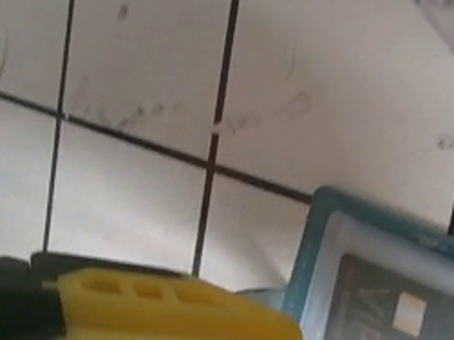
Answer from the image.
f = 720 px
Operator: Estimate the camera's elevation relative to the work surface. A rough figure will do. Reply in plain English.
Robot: It's 19 centimetres up.
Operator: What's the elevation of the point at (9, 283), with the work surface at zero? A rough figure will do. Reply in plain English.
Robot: Its height is 11 centimetres.
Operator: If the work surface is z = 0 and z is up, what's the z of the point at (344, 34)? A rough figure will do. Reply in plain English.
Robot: Its height is 0 centimetres.
